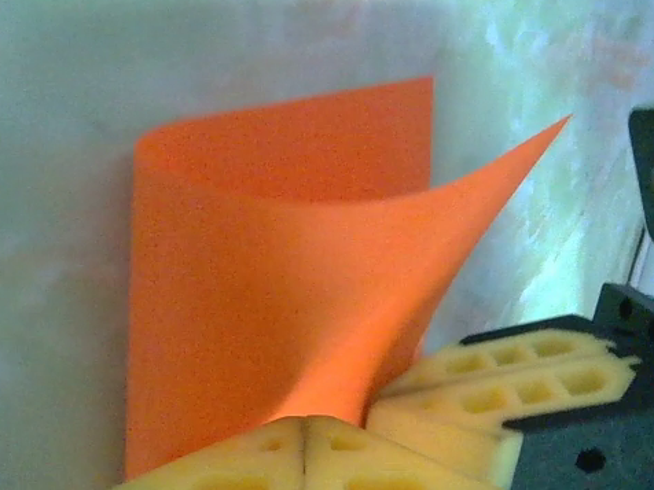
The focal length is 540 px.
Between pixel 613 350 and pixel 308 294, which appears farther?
pixel 613 350

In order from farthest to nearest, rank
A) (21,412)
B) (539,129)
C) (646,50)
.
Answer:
1. (646,50)
2. (539,129)
3. (21,412)

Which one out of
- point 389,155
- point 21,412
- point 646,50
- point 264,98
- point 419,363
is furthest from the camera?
point 646,50

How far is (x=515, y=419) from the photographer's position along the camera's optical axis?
0.395ft

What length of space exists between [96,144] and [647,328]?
15.5 cm

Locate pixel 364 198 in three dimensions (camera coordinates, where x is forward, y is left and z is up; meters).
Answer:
(0.122, -0.008, 0.010)

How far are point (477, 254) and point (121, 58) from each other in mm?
133

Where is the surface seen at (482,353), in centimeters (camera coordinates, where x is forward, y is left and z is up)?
(15.2, -4.3, -3.0)

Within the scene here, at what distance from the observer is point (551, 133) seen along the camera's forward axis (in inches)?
7.68

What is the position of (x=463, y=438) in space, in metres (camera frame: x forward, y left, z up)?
(0.122, -0.030, -0.043)

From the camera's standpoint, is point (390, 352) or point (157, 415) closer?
point (157, 415)

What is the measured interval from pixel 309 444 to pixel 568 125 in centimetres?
18.4

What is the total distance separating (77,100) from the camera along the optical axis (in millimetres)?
69

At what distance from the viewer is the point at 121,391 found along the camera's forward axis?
0.085 m

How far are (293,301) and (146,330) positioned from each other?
0.096 feet

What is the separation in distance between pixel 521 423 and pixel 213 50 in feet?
0.321

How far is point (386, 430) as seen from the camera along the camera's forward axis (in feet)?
0.452

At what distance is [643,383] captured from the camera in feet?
0.404

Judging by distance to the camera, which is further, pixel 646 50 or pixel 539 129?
pixel 646 50

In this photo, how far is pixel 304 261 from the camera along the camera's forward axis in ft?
0.335

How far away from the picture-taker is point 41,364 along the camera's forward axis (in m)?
0.073

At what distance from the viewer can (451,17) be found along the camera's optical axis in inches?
5.26
